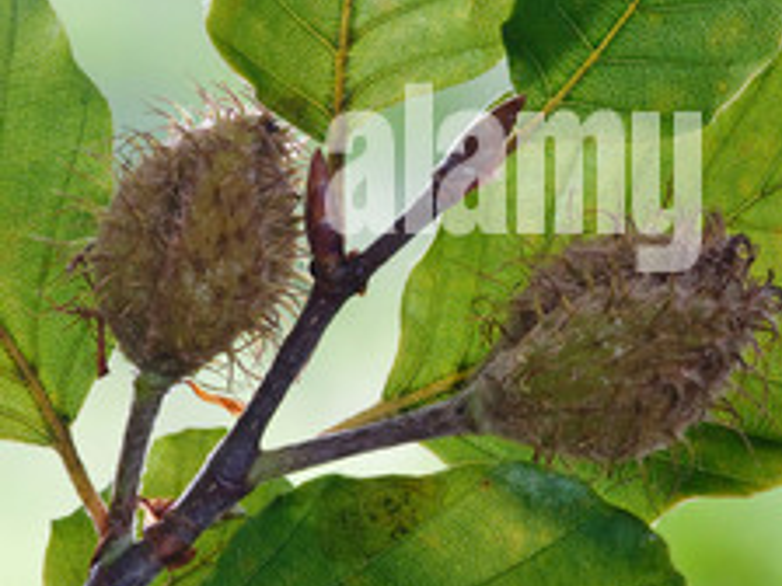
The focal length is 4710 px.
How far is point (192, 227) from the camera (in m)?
0.453
